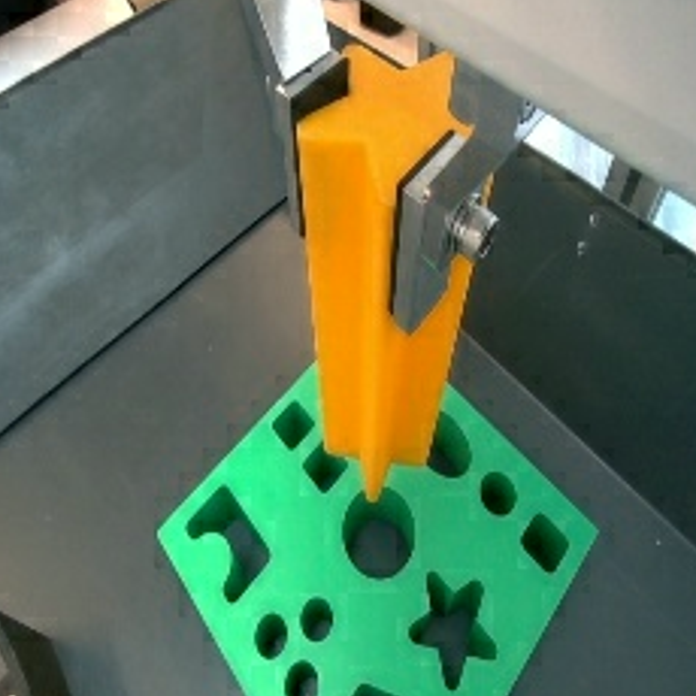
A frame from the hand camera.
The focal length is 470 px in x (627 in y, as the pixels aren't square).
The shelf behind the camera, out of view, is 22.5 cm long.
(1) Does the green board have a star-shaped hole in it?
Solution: Yes, it does.
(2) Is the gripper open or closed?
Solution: The gripper is closed around the orange star-shaped block.
(3) When you look at this picture and think about how far things are from the camera, which would you say is nearer, the prism at (455,615) or the point at (125,464)?
Solution: the prism at (455,615)
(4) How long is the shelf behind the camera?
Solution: The shelf behind the camera is 22.5 cm long.
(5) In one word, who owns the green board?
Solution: Unknown
